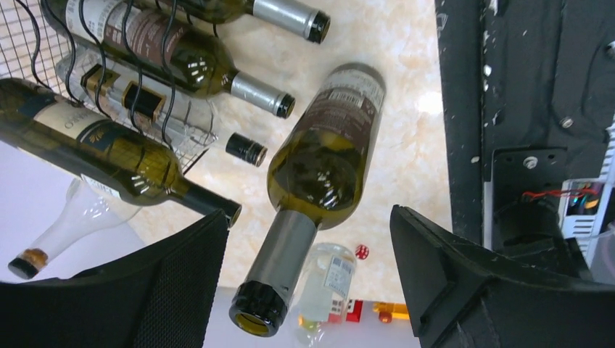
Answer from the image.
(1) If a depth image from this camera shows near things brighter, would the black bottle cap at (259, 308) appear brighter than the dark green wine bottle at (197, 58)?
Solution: Yes
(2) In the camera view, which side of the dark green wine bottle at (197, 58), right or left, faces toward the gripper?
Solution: Right
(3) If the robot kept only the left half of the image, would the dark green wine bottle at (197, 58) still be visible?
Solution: Yes
